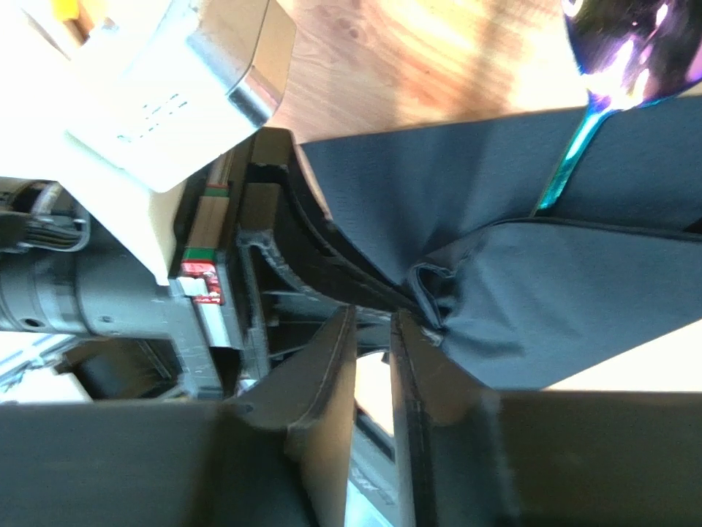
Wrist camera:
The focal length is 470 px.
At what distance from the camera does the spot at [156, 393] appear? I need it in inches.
16.9 in.

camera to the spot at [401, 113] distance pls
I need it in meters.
0.177 m.

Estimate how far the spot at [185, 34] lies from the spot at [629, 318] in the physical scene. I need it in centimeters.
14.7 cm.

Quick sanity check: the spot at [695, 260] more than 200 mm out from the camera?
No.

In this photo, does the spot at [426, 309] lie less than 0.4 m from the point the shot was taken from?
Yes.

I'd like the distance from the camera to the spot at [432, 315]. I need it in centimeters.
21.0 cm.

